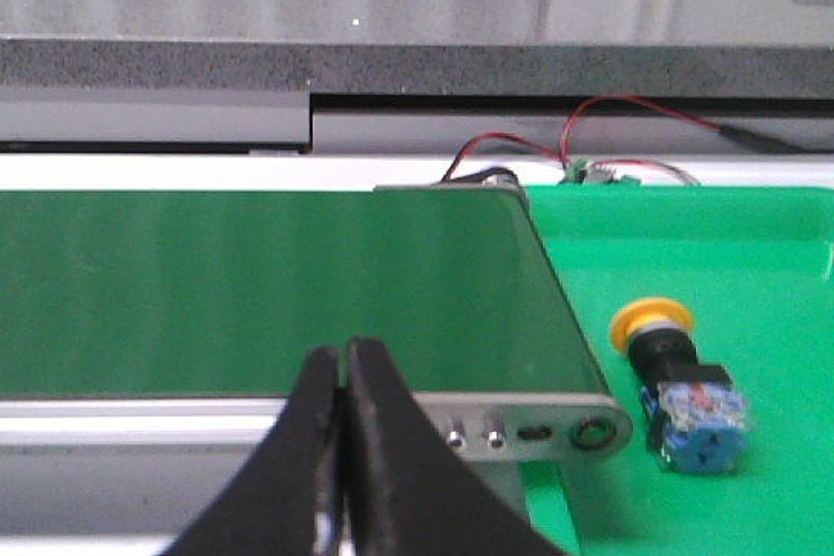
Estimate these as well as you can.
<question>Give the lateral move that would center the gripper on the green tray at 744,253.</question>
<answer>Probably 24.0 centimetres to the right.</answer>
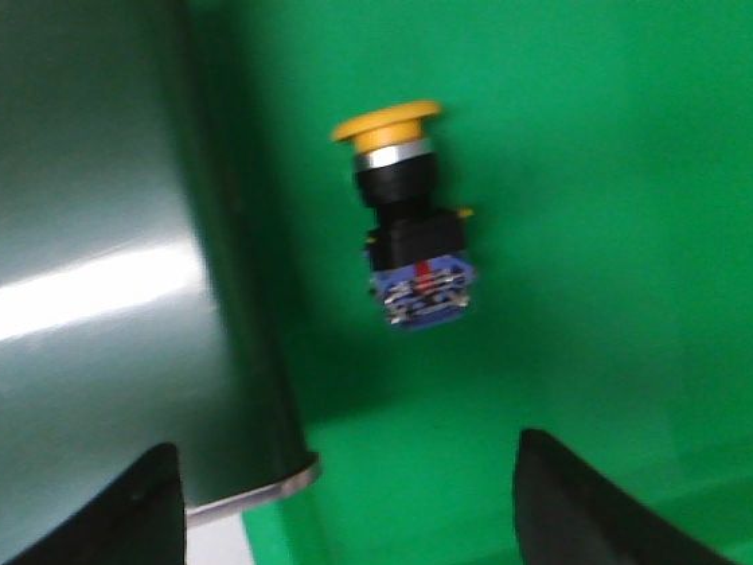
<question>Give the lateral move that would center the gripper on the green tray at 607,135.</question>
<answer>Probably 9.8 centimetres to the right.</answer>
